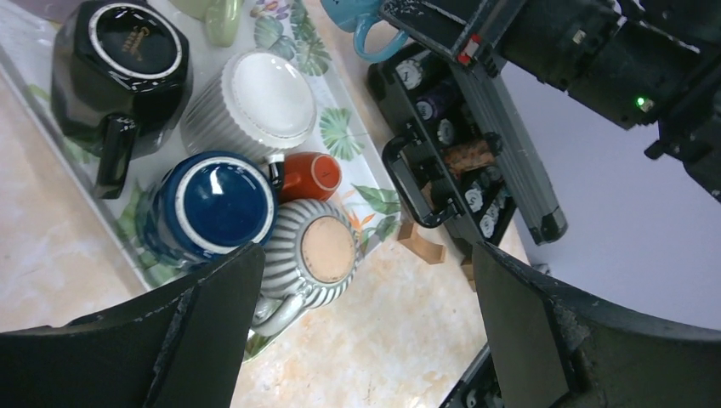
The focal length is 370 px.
1. If this photo were rotated a quarter turn clockwise, would the black mug at column 121, row 89 end up above or below the white mug at column 248, row 118?
Above
2. Is the black mug at column 121, row 89 closer to the image's left edge than to its right edge?
Yes
3. Which side of the image, right or left, is nearer to the white mug at column 248, row 118?
Left
4. After exchanging the positions of the black mug at column 121, row 89 and the teal mug at column 354, row 20, would the camera see the teal mug at column 354, row 20 as the nearer of the two?
Yes
5. Which way should the camera pan to bring the dark blue mug at column 208, row 208 to the middle of the frame: right or left?
Left
